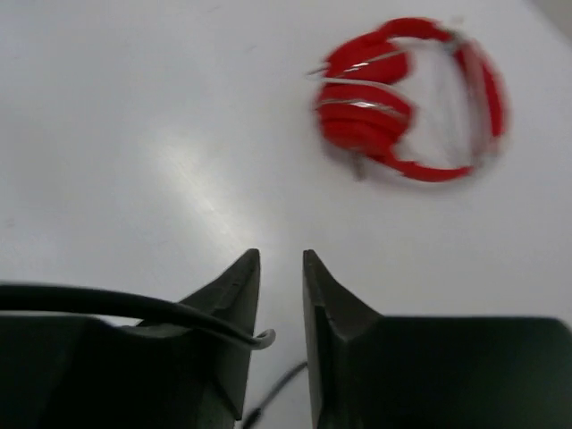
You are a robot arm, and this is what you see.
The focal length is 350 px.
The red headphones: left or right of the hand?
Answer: right
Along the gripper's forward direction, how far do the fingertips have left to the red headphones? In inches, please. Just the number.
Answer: 6.7
